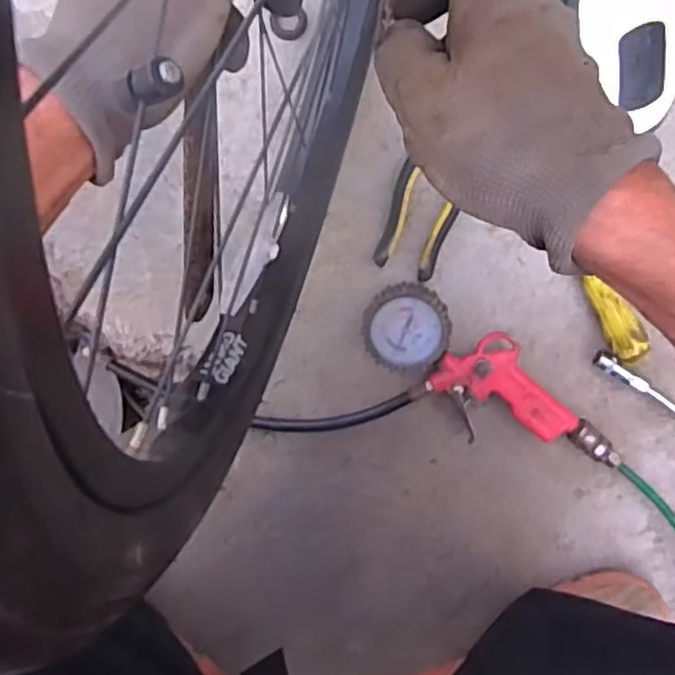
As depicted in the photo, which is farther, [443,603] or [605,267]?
[443,603]

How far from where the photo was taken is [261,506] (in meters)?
0.668

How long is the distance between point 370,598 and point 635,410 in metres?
0.294

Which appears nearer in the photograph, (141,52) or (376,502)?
(141,52)

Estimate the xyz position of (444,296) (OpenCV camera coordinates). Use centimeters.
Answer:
(9.1, -3.5, 59.3)

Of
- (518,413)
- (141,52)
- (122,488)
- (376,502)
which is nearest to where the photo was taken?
(122,488)

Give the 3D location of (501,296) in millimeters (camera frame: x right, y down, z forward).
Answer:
(141, -35, 596)

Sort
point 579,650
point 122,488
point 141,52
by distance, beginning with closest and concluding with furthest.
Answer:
point 122,488
point 141,52
point 579,650

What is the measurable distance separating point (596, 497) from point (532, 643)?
137 millimetres

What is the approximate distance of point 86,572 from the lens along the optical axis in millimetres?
166

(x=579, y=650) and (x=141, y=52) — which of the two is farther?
(x=579, y=650)

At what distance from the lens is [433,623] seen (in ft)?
2.177

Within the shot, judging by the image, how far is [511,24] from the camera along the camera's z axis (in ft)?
0.790

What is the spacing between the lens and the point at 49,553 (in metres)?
0.141

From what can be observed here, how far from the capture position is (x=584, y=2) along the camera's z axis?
0.511 meters

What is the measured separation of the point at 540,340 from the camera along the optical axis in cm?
60.0

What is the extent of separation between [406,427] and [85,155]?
0.397m

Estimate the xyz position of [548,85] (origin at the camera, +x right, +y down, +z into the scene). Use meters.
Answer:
(0.076, -0.090, 0.240)

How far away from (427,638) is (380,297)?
0.323 m

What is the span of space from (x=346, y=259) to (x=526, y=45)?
0.360 metres

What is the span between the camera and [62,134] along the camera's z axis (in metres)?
0.280

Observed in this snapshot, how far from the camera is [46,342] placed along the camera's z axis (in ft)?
0.396

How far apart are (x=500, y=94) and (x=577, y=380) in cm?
41.2
